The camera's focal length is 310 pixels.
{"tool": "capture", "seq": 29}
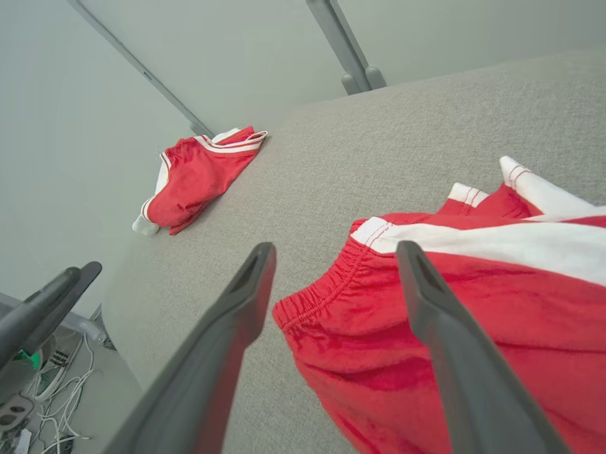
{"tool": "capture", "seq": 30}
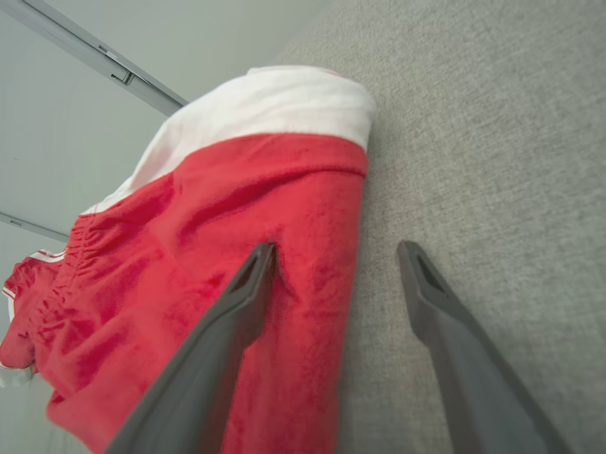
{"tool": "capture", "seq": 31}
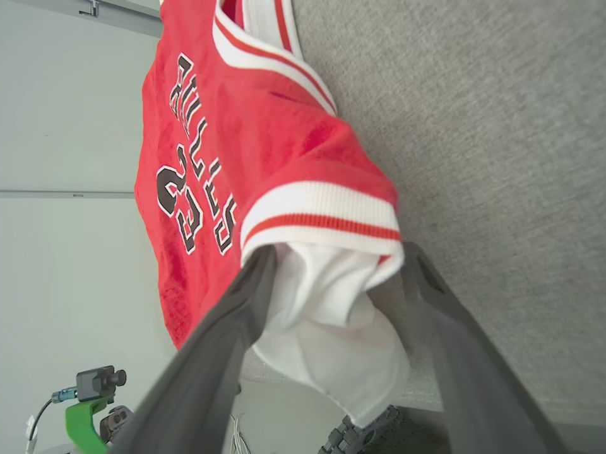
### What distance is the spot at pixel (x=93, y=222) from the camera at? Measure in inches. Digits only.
52.4

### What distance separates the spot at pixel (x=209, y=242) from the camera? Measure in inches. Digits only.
10.0

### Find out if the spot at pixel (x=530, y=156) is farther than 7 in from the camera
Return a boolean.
False

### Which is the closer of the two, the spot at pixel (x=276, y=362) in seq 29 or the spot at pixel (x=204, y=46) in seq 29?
spot at pixel (x=276, y=362) in seq 29

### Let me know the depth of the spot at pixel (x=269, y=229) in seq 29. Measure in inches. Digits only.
13.2

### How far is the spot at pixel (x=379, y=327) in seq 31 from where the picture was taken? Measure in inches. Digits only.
4.9

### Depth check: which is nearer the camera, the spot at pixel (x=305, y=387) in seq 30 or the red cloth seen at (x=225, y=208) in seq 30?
spot at pixel (x=305, y=387) in seq 30

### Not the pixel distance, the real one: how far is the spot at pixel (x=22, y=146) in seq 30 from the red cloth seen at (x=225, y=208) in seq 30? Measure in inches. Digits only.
41.0

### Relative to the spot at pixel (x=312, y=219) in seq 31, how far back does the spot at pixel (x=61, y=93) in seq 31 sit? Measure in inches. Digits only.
29.6

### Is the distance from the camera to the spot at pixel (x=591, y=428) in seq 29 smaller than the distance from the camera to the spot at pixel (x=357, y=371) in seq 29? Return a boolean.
True

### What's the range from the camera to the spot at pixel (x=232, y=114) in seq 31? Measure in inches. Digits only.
6.2

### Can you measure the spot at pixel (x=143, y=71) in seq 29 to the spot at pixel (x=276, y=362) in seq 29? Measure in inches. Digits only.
54.3

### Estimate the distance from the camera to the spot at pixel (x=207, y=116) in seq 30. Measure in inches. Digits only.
4.8

